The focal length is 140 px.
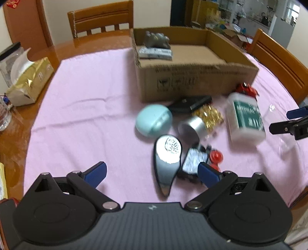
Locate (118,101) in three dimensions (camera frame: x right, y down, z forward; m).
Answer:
(-0.062, -0.050, 0.255)

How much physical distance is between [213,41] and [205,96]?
0.292m

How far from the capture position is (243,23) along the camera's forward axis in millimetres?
2777

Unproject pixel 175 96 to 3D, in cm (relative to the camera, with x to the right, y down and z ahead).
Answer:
(4.3, -5.9, 25.3)

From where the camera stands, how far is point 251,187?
6.6cm

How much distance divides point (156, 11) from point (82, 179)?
221.1cm

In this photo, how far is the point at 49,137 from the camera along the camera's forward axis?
207mm

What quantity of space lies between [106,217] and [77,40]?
2.201 ft

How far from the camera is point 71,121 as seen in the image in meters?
0.228

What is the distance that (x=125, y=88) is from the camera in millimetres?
277

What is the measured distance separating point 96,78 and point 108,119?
13.1 cm

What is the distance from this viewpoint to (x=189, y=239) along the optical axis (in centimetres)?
3.9

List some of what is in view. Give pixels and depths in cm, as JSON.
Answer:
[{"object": "cardboard box", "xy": [194, 81], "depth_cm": 22.9}]

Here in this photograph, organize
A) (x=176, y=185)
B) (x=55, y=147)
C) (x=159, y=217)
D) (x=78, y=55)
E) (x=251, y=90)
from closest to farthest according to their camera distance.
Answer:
(x=159, y=217) → (x=176, y=185) → (x=55, y=147) → (x=251, y=90) → (x=78, y=55)

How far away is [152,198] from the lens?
16.6 cm

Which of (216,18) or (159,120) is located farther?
(216,18)

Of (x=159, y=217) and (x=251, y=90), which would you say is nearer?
(x=159, y=217)

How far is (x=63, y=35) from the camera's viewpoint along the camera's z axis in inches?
57.74
